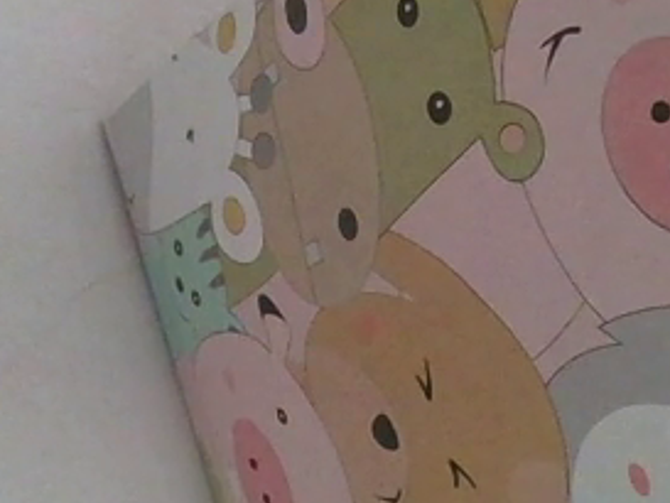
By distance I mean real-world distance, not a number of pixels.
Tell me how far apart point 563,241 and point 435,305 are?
0.029 metres

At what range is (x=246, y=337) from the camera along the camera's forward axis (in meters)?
0.216

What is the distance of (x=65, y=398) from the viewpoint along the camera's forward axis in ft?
0.750

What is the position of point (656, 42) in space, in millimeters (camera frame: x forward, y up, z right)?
(134, 28, 43)

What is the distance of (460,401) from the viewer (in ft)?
0.558

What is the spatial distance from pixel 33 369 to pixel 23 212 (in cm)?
3.9

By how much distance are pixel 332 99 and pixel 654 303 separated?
0.072m

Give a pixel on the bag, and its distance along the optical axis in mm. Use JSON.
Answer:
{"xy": [651, 268], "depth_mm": 139}

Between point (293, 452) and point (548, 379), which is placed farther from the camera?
point (293, 452)

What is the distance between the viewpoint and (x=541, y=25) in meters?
0.146

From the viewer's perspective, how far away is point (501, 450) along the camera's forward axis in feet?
0.543

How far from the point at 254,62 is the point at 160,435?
0.328 ft

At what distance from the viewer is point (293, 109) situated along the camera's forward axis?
0.192 metres

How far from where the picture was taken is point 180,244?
231 millimetres

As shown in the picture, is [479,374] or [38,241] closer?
[479,374]

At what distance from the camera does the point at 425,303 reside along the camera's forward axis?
172 millimetres

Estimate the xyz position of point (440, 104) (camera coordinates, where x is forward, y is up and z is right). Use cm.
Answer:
(16.3, 2.4, 1.7)

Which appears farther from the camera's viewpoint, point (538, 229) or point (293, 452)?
point (293, 452)
